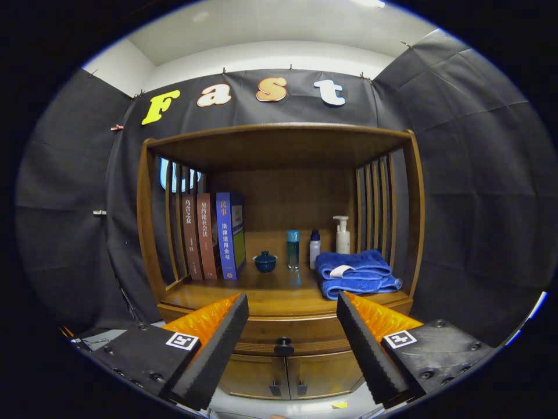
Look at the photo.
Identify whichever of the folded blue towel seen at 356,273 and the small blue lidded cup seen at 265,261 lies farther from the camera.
small blue lidded cup
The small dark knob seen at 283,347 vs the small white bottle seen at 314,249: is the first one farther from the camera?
Nope.
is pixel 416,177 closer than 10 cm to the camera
Nope.
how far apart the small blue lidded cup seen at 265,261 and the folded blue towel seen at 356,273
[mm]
261
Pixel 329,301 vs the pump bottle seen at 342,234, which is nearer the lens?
pixel 329,301
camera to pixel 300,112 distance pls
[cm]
95.4
